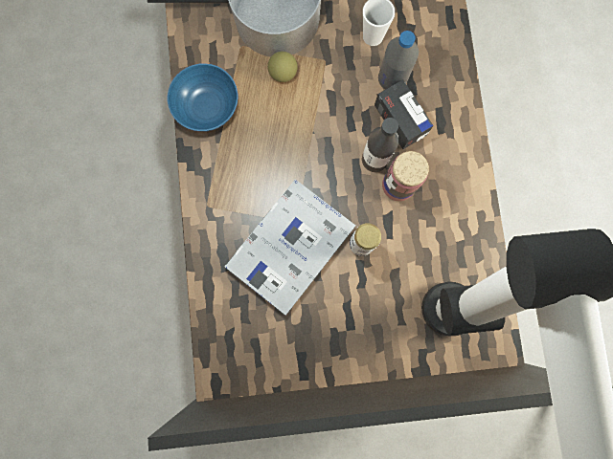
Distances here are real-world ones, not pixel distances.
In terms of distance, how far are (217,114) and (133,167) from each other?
741 millimetres

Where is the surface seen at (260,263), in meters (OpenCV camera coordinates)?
(-0.099, 0.073, 1.177)

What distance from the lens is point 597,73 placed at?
1917mm

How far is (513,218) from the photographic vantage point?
72.64 inches

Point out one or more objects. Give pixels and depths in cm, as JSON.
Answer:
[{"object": "book", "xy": [290, 247], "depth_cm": 118.2}, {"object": "box", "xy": [404, 113], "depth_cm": 117.7}]

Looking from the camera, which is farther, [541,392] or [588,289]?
[541,392]

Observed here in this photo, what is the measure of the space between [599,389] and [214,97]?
959 millimetres

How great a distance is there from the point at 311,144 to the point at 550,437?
1.25 meters

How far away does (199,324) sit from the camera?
1.18 meters

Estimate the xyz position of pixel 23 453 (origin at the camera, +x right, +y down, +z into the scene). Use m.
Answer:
(-0.895, 0.710, 1.743)

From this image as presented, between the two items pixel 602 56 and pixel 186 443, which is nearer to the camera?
pixel 186 443

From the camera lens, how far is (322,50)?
4.167 feet

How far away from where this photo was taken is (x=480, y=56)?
192.6 centimetres

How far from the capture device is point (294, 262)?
1177 millimetres

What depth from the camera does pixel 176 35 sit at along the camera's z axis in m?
1.28

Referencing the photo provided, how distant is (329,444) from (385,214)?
2.933 feet

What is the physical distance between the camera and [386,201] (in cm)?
122.0

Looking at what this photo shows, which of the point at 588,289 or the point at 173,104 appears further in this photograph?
the point at 173,104
